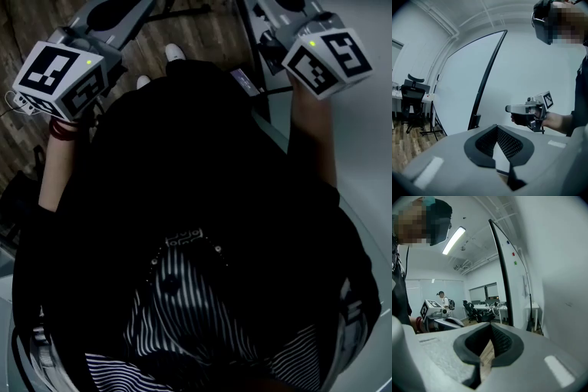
The vector from pixel (503, 59) to the whiteboard at (464, 82) has a length of 33 inches.
The whiteboard at (464, 82) has a depth from the camera of 43 inches.
From where the picture was taken, pixel (531, 109) is about 7 inches away.
Along the camera's viewing axis, pixel (503, 59) is 32 inches out.
